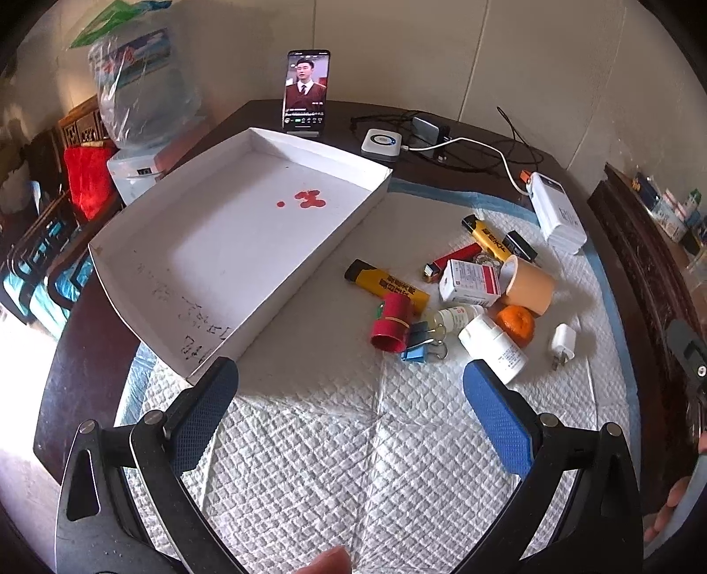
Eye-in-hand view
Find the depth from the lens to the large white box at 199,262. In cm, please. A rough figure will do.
25 centimetres
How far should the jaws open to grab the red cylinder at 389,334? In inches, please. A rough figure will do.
1 inch
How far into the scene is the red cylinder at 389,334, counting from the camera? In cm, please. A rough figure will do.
20 centimetres
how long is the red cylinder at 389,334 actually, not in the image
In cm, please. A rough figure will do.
5 centimetres
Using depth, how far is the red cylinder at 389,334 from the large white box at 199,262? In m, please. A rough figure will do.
0.20 metres
